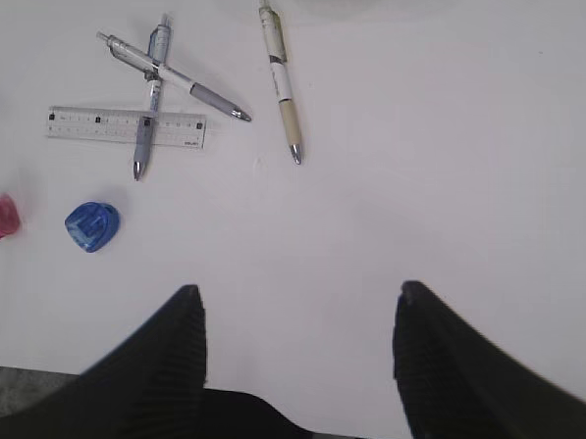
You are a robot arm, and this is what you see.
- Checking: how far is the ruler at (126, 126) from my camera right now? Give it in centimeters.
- The ruler at (126, 126) sits about 42.9 centimeters away.
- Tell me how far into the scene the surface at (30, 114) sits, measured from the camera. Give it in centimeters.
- Maybe 45.3 centimeters.
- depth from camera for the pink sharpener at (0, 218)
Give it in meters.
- The depth is 0.430 meters.
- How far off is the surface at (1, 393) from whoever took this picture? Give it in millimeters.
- About 1354 millimeters from the camera.
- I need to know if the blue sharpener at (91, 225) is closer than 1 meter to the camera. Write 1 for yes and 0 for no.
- 1
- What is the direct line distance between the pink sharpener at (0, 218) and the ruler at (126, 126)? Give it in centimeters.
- About 13.4 centimeters.
